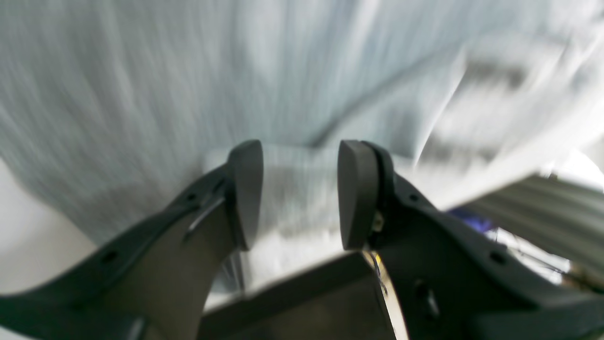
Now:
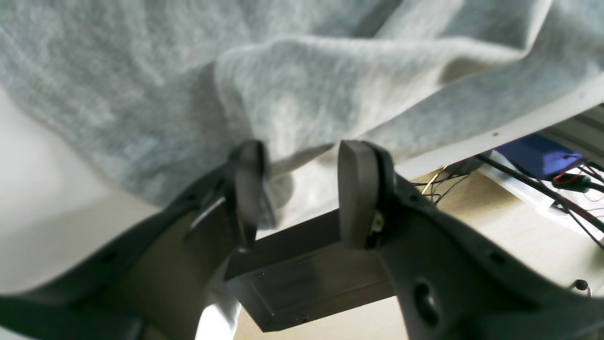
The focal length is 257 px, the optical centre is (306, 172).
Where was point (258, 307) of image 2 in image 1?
out of view
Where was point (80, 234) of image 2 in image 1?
hidden
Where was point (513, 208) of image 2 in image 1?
hidden
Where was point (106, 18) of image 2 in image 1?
[114, 128]
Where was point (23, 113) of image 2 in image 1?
[18, 196]
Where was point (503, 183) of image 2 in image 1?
hidden
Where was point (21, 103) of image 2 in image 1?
[19, 188]
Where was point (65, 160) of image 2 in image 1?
[47, 237]
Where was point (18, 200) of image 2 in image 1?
out of view
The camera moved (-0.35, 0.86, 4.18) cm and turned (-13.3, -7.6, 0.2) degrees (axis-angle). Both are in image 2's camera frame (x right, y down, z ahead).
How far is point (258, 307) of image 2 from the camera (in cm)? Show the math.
Match in image 1: out of view, so can't triangulate
Depth by eye ~ 64.5 cm
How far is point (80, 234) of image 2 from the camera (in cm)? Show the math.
Match in image 1: hidden, so can't triangulate
Depth by eye ~ 17.5 cm
